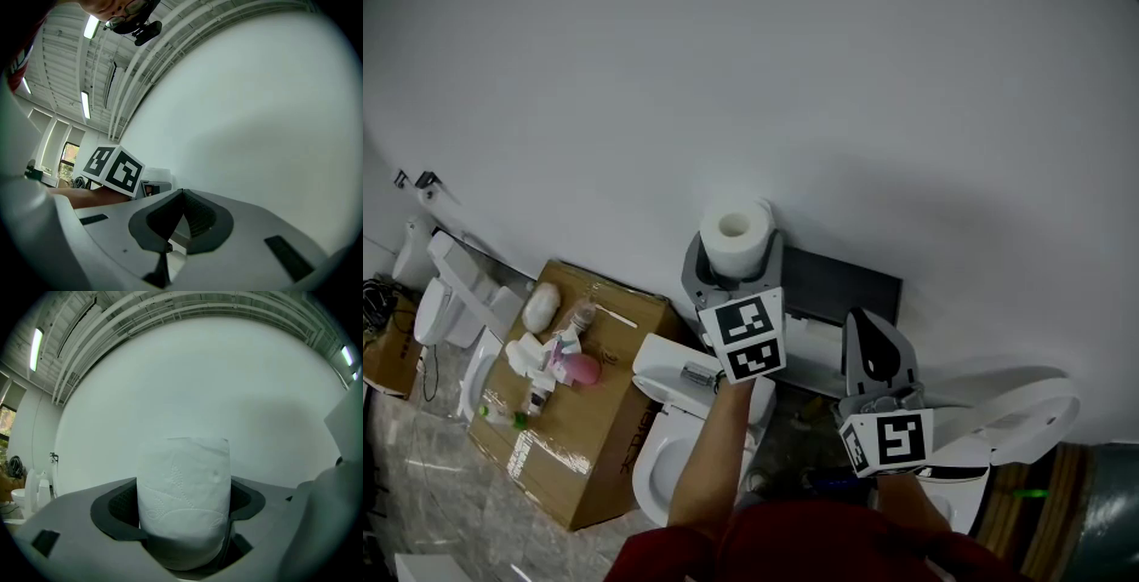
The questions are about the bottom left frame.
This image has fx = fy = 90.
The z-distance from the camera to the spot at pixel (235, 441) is 136mm.
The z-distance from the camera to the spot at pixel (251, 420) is 135mm.
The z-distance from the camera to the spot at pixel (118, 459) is 189mm.
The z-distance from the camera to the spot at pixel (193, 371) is 193mm.
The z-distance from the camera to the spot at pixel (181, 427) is 165mm.
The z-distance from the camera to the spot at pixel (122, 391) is 257mm.
